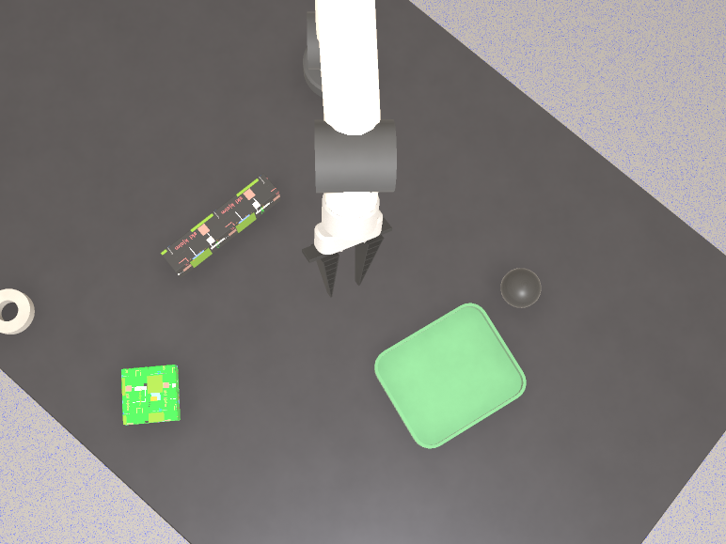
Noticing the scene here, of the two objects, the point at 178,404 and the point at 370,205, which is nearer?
the point at 370,205

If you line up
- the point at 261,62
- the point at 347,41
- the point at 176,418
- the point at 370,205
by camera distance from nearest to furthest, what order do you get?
the point at 347,41 → the point at 370,205 → the point at 176,418 → the point at 261,62

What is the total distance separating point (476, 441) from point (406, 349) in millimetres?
171

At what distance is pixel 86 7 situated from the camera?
4.355 feet

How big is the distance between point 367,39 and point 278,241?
18.00 inches

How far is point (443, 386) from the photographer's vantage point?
1226 millimetres

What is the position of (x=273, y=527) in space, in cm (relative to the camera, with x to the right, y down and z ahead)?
(-13.1, 37.3, 117.9)

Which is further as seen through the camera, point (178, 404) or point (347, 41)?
point (178, 404)

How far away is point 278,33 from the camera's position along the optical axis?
133.2 centimetres

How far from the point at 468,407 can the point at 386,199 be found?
347 mm

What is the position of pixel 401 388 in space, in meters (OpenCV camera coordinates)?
(0.058, 0.176, 1.223)

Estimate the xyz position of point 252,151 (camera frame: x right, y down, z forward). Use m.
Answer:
(-0.176, -0.192, 1.290)

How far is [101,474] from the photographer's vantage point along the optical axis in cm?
180.6

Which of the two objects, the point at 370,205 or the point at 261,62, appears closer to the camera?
the point at 370,205

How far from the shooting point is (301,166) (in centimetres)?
128.9

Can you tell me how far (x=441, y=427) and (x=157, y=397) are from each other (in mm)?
422

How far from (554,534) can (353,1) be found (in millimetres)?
807

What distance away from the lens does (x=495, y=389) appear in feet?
4.031

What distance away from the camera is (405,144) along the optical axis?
1303mm

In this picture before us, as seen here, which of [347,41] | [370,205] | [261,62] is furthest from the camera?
[261,62]

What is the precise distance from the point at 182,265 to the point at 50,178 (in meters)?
0.270

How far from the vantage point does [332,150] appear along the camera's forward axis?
2.925 ft

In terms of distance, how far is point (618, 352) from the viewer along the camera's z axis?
1.250 m
